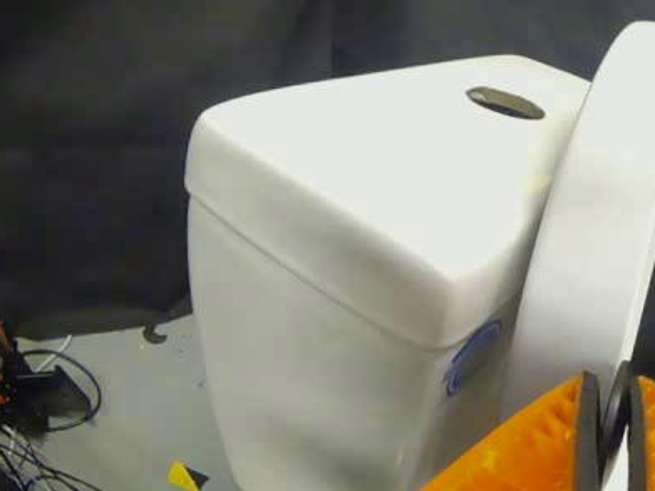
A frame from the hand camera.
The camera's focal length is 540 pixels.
From where the camera is, is pixel (165, 191) the more distant one compared to pixel (176, 7)? Return a boolean.
Answer:
True
Is pixel (221, 14) less than 77 in out from the lens? Return a boolean.
Answer:
True
How far off is pixel (577, 20) from whoever took this picture? Tell me briefly.
Answer:
Roughly 32.8 in.
So how far is pixel (268, 57) from pixel (577, 20)? Answer in a sentence.
Answer:
It comes to 24.3 in.
How far are pixel (615, 0) and pixel (590, 17) from each other? Answer in a sentence.
Answer:
The distance is about 2.4 in.
